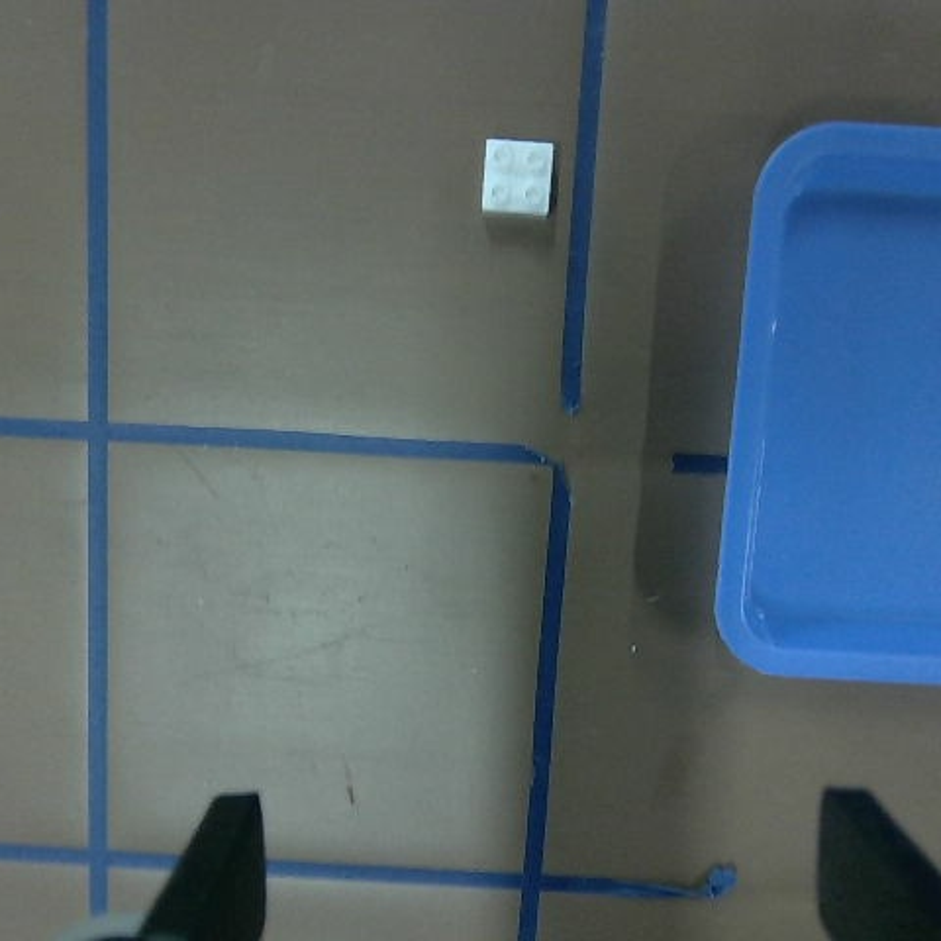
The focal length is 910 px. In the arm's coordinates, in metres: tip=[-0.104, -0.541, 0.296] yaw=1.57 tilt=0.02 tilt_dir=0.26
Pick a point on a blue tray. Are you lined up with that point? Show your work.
Blue tray: at (912, 504)
Where the gripper would land: (500, 504)
Gap right in the picture ≈ 0.212 m
Gap up in the picture ≈ -0.004 m
Picture right, in the arm's axes = (cos(yaw), sin(yaw)) = (cos(1.57), sin(1.57)) = (0.001, 1.000)
Picture up, in the arm's axes = (-sin(yaw), cos(yaw)) = (-1.000, 0.001)
Move = gap right · picture right + gap up · picture up = 0.212 · (0.001, 1.000) + (-0.004) · (-1.000, 0.001) = (0.004, 0.212) m
New position = tip + move = (-0.104, -0.541) + (0.004, 0.212) = (-0.100, -0.329) m
Length of the move = √(0.004² + 0.212²) = 0.212 m
Lined up (within 0.02 m)? 0.212 ≥ 0.02, so no
